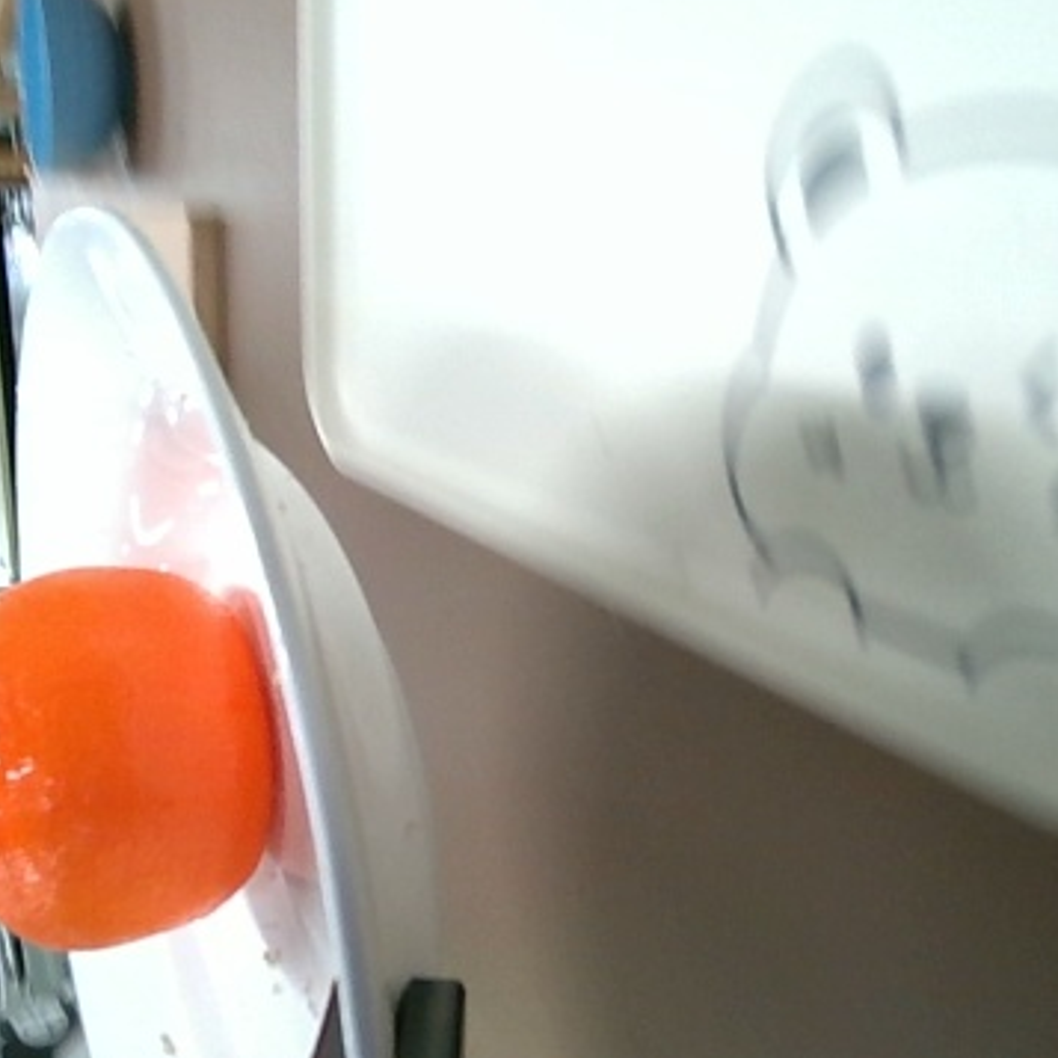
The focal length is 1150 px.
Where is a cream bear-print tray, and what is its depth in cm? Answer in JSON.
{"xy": [902, 303], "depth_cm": 19.2}
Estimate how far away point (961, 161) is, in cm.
17.8
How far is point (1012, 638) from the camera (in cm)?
17.6
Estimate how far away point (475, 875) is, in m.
0.375
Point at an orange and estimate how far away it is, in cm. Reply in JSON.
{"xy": [105, 709], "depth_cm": 19.4}
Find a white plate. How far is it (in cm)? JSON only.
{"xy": [146, 472], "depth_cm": 24.5}
